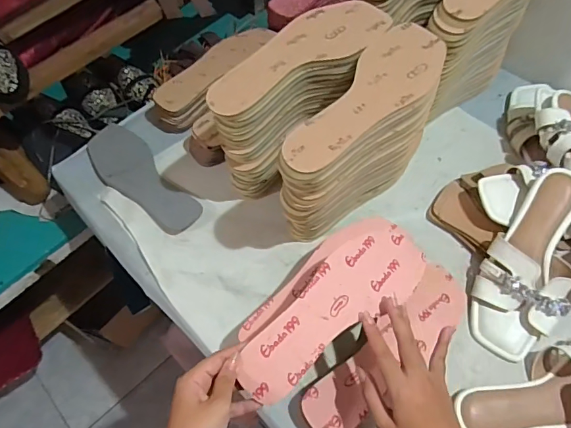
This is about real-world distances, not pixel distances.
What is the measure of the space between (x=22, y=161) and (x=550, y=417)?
0.89m

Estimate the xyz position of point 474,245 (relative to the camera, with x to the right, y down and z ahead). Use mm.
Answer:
(252, 43, 568)

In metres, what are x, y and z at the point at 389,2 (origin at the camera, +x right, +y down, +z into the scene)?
(0.133, -0.270, 0.555)

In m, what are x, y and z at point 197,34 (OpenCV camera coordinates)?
(-0.211, -0.431, 1.037)

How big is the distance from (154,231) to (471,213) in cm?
44.4

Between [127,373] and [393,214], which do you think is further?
[127,373]

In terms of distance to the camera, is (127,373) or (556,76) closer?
(556,76)

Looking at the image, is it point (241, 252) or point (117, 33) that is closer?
point (241, 252)

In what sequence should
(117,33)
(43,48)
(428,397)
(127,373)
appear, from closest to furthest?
(428,397)
(117,33)
(43,48)
(127,373)

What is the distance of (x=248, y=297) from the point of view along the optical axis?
55.4cm

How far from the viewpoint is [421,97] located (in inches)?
17.89

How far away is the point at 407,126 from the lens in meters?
0.48

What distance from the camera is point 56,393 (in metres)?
1.21

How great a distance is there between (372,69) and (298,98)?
9.7cm

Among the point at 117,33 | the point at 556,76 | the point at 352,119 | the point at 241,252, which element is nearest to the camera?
the point at 352,119

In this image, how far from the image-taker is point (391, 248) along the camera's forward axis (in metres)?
0.47

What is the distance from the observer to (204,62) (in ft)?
2.27

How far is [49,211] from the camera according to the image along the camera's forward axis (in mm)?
812

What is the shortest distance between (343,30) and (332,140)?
162 millimetres

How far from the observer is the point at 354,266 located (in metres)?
0.45

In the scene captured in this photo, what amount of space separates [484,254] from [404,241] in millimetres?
145

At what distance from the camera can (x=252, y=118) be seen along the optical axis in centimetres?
47.1

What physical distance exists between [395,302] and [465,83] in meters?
0.40
